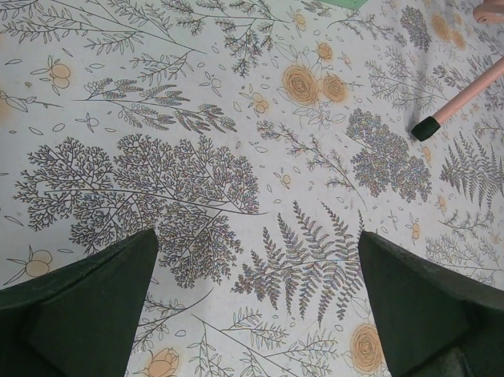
What direction, left or right, puts the gripper in line with the pink stand leg at (x=428, y=126)? Answer in a sentence.
=> Measured against the claw, the pink stand leg at (x=428, y=126) lies right.
Advance the TCP 99 mm along its approach direction: would it remain short of the pink stand leg at (x=428, y=126)? Return a boolean.
=> True
